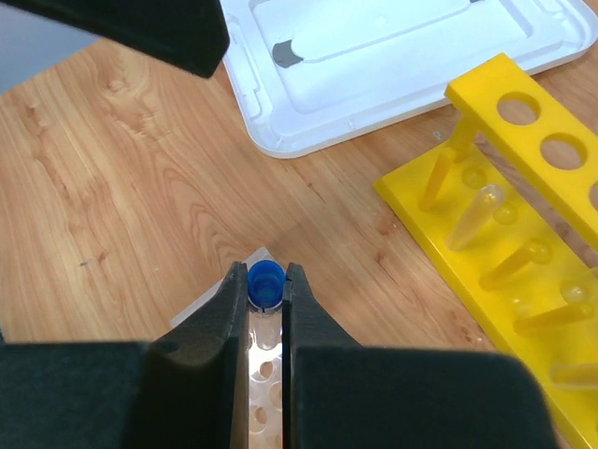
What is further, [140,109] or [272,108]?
[140,109]

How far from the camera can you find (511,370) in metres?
0.03

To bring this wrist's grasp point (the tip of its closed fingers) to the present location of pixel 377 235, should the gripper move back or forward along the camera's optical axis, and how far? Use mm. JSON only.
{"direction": "forward", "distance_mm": 141}

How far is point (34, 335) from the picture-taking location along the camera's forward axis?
0.28 m

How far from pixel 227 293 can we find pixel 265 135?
0.747ft

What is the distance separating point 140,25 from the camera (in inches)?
3.46

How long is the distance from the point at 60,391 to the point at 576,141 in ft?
0.80

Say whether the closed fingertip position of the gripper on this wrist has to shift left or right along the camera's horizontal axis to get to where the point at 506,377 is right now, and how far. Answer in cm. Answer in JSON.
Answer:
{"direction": "right", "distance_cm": 2.7}

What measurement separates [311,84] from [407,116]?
87mm

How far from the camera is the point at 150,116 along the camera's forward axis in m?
0.35

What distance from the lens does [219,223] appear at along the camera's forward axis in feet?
1.00

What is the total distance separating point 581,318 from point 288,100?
0.25 metres

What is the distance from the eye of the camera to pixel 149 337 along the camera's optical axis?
0.28 m

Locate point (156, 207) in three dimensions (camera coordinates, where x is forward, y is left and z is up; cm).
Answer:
(31.5, 11.3, 1.4)

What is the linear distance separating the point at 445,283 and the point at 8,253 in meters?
0.33

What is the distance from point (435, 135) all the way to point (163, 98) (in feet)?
0.78

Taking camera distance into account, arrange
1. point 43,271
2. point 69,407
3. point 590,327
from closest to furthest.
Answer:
1. point 69,407
2. point 590,327
3. point 43,271

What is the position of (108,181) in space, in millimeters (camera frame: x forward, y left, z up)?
(327, 158, 35)

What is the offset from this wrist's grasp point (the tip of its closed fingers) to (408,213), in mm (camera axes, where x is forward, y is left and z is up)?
(131, -86, 26)

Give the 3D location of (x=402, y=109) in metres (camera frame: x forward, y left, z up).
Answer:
(0.315, -0.080, 0.089)

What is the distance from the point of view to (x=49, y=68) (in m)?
0.38

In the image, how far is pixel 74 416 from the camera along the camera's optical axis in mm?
30

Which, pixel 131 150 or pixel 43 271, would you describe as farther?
pixel 131 150

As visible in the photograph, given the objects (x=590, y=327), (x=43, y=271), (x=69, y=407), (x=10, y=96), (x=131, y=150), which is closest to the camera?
(x=69, y=407)

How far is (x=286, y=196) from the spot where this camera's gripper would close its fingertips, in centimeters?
16.4

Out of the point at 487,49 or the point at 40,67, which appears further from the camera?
the point at 40,67

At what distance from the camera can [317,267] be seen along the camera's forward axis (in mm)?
285
